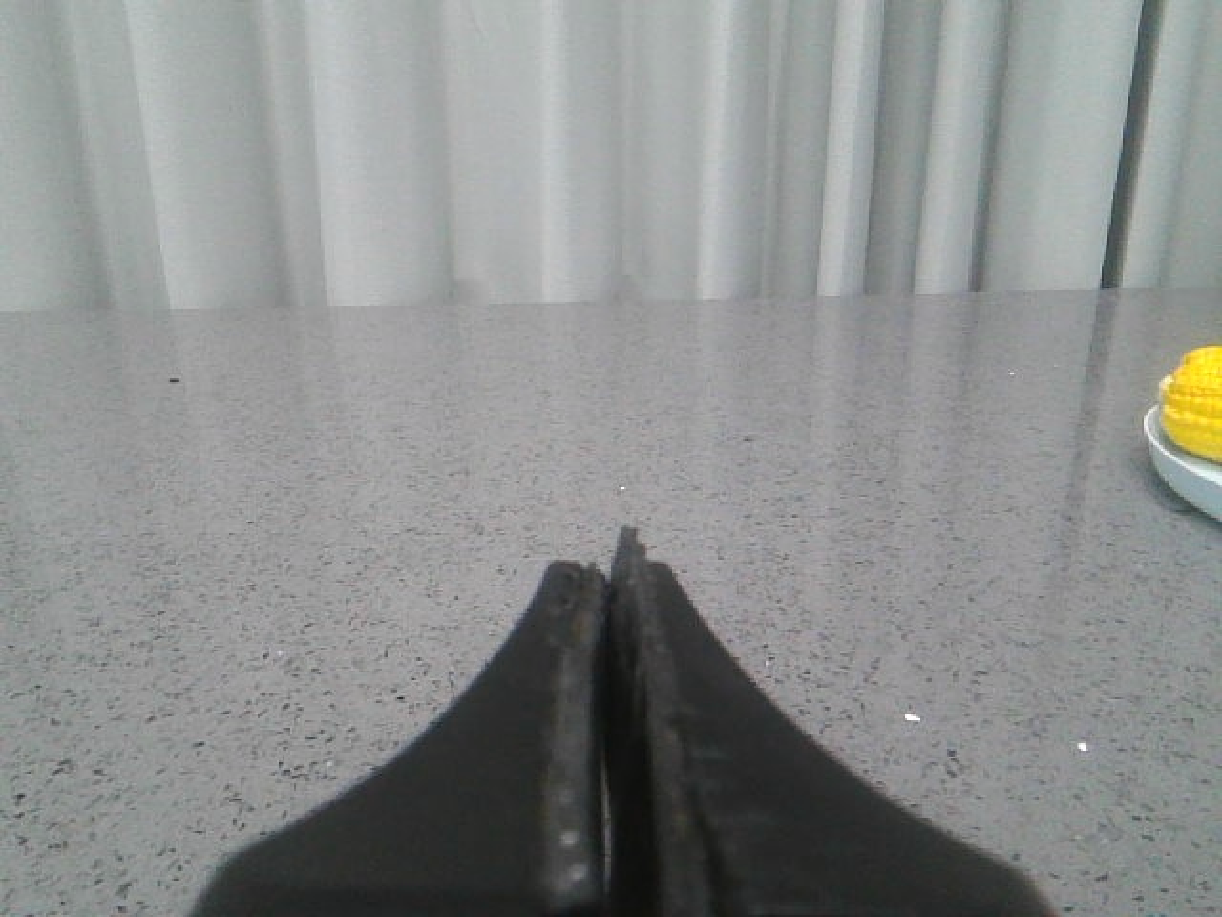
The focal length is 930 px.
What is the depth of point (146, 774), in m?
0.246
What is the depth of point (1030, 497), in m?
0.401
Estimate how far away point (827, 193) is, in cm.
77.9
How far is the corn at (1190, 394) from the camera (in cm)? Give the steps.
Physical size ~ 4.5 cm
Edge pixels: (1190, 352), (1190, 451)
Size in pixels = 451 - 352 = 99 px
Distance from the camera = focal length * physical size / size in pixels = 930 * 4.5 / 99 = 42.3 cm
